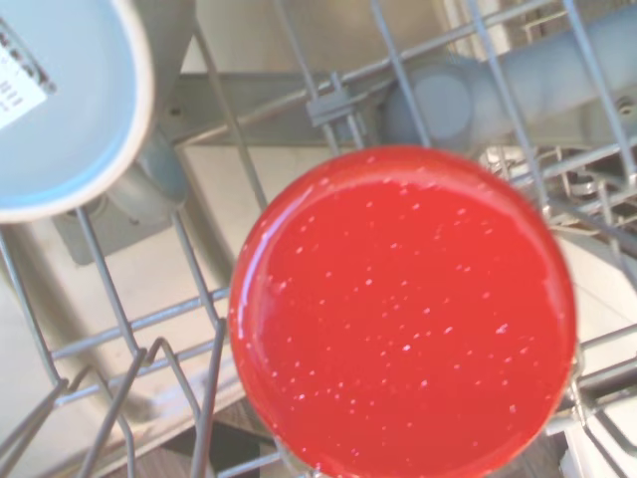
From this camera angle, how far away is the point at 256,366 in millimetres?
132

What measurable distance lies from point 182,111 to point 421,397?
0.171 m

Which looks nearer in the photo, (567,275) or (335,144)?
(567,275)

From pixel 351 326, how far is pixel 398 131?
115 mm

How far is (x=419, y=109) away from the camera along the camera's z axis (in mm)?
222

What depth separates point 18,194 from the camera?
0.471 feet

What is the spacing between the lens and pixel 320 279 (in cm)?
13.3

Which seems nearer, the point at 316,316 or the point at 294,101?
the point at 316,316

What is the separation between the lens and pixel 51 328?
16.24 inches

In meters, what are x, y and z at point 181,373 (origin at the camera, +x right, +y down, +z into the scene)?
(-0.064, 0.058, 0.265)

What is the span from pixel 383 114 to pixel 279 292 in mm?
121

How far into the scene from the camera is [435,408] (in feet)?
0.434

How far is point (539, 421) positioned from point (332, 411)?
1.78 inches

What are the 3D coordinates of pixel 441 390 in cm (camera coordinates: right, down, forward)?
(2.5, 3.3, 13.3)

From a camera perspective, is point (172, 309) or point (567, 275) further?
point (172, 309)

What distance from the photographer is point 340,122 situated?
0.223 metres

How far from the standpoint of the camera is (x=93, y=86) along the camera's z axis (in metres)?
0.136

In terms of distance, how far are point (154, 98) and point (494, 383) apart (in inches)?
3.94

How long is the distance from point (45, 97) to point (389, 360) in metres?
0.098

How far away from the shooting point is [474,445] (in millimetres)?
131

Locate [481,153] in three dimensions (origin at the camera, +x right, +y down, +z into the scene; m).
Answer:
(0.060, -0.035, 0.233)
